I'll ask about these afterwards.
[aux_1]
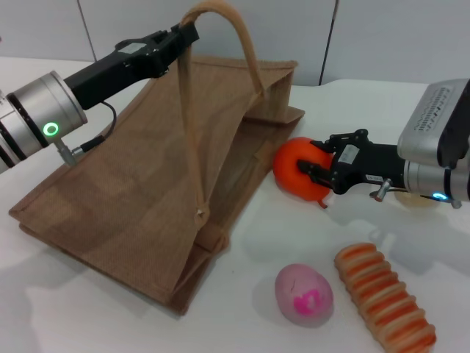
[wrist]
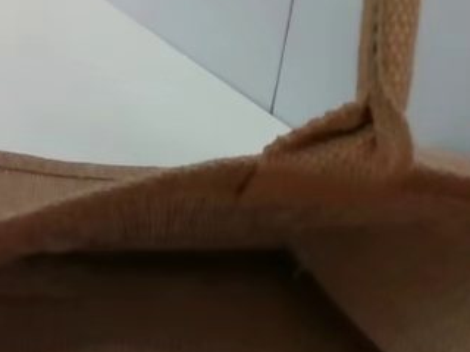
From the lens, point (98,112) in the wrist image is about 0.569 meters away.
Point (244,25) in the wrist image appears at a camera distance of 0.611 meters.
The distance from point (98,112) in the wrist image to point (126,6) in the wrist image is 0.221 meters.
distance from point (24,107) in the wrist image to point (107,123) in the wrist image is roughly 0.054 meters
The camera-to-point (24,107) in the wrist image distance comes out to 0.557 meters.
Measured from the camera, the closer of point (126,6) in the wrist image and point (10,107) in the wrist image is point (10,107) in the wrist image.
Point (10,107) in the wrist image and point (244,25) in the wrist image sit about 0.168 meters from each other.
